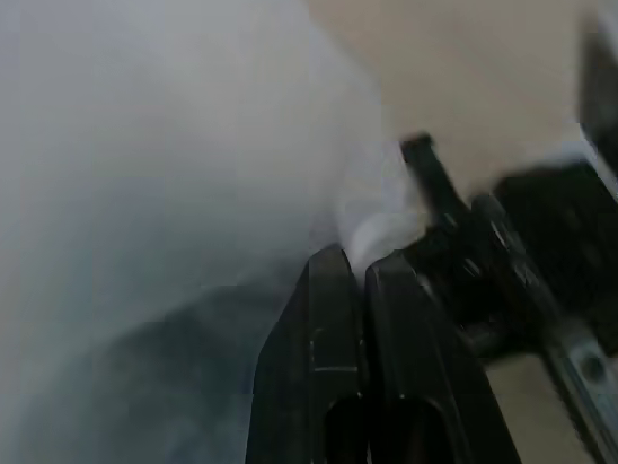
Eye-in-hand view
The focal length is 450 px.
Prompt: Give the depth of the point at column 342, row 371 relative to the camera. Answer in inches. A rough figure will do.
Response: 2 inches

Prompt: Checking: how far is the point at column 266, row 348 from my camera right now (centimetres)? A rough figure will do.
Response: 7 centimetres

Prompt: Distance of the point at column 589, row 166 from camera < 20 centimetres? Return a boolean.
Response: True

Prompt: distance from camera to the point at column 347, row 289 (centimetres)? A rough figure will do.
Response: 7 centimetres

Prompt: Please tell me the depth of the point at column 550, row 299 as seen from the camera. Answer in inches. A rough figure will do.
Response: 4 inches

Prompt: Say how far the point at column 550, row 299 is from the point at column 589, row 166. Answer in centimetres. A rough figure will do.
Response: 4 centimetres

